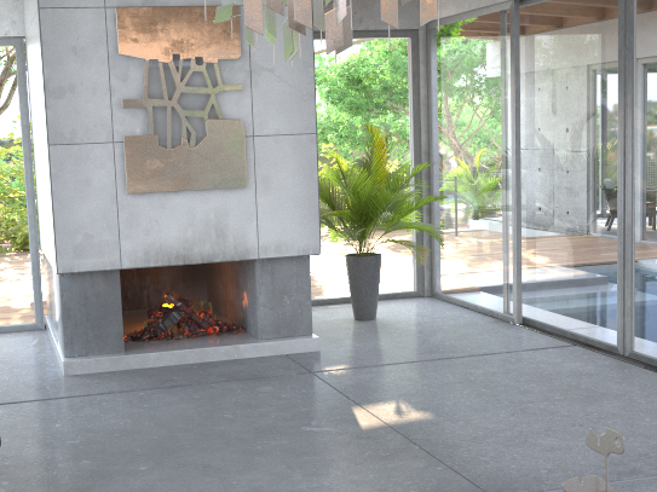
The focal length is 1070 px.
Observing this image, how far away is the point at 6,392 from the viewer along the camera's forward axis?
24.3 ft

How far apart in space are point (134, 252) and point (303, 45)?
203 cm

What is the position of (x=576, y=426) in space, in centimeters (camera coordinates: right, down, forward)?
(142, 103, 620)

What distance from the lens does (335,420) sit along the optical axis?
6462 mm

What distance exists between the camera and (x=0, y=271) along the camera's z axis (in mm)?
9735

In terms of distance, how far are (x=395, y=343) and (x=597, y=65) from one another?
263cm

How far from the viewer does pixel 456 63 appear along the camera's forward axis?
33.3 feet

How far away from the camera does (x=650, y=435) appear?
597 cm

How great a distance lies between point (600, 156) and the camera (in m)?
8.13

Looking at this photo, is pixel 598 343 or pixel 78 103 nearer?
pixel 78 103

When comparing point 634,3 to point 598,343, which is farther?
point 598,343

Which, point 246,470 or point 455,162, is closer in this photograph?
point 246,470

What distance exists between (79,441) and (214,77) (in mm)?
3091

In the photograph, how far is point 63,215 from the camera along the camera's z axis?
7.77m

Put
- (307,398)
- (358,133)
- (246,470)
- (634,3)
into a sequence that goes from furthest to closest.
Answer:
1. (358,133)
2. (634,3)
3. (307,398)
4. (246,470)

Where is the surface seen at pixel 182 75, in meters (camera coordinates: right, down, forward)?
(-1.08, -1.26, 7.93)

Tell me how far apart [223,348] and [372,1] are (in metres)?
4.11

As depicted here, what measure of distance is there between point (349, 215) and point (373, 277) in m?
0.60

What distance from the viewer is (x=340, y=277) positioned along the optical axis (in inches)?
425

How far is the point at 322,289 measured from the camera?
423 inches

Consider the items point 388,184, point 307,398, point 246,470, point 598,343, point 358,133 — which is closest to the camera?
point 246,470

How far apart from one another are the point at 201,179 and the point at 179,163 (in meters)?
0.20

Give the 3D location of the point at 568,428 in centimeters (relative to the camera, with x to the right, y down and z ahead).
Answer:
(136, 104, 615)
